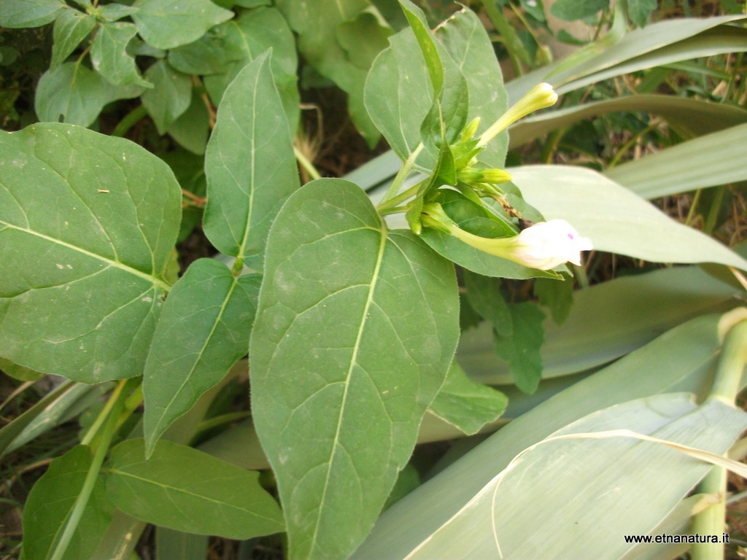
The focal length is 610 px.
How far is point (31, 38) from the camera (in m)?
0.237
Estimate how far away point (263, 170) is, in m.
0.187
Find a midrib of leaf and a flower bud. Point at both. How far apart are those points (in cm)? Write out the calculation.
Midrib of leaf: at (349, 374), depth ≈ 14.8 cm
Flower bud: at (521, 110), depth ≈ 16.5 cm
Difference across the image ≈ 8.3 cm
Depth difference = 16.5 - 14.8 = 1.7 cm
Total distance = √(difference across the image² + depth difference²) = √(8.3² + 1.7²) = 8.5 cm
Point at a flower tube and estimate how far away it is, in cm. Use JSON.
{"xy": [521, 246], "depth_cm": 13.9}
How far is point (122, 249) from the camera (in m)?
0.169
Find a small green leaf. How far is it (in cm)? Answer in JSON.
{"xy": [248, 164], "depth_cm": 18.5}
